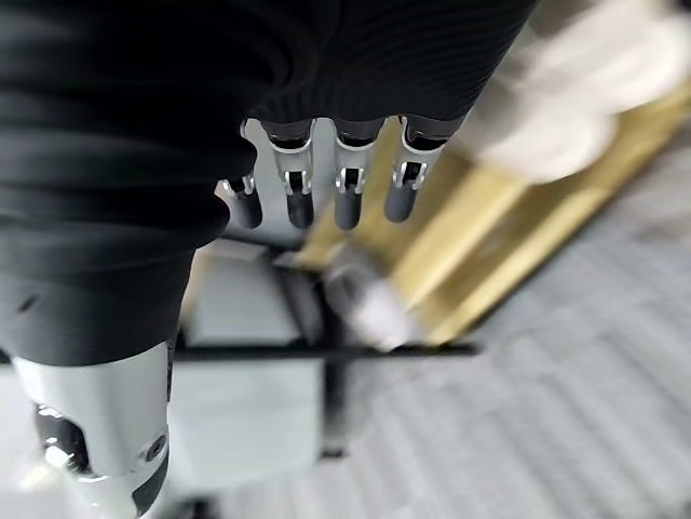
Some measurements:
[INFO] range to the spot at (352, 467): 106.2 cm.
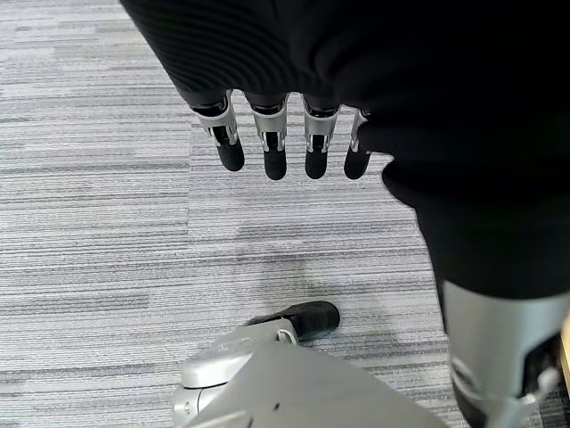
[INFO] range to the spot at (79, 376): 49.4 cm.
